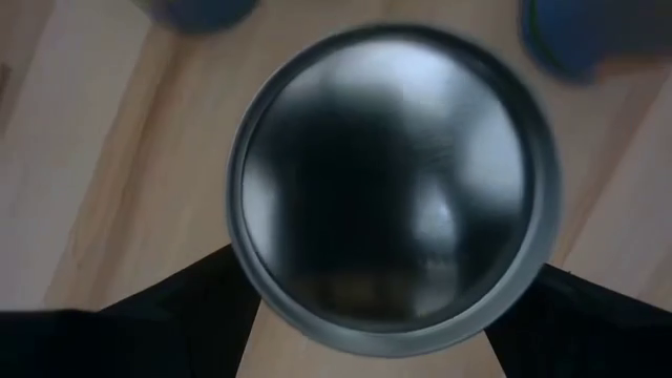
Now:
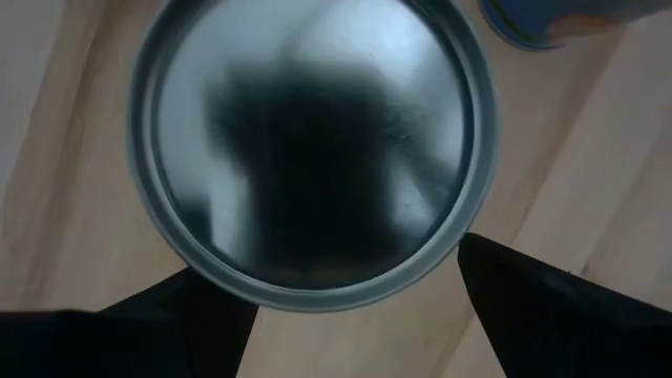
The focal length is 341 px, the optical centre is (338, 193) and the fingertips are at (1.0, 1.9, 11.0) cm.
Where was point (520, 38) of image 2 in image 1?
[564, 73]
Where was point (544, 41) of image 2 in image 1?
[588, 78]
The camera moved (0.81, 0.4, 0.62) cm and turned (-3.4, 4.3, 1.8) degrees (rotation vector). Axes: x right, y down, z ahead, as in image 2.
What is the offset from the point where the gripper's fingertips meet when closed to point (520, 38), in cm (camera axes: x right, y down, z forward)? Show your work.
Same point in image 1: (564, 73)
Lens distortion: small, but there's too little parallax to triangulate reliably
Depth by eye ~ 15.6 cm
Right of the camera = (x - centre x) * depth / focal length = (520 - 338) * 15.6 / 341 = 8.3 cm
Down from the camera = (y - centre y) * depth / focal length = (38 - 193) * 15.6 / 341 = -7.1 cm
From the fingertips = (right, down, depth) - fingertips = (8.3, -7.1, 15.6) - (1.0, 1.9, 11.0) = (7.3, -9.0, 4.6) cm
Would closing now pinch that exact spot? no
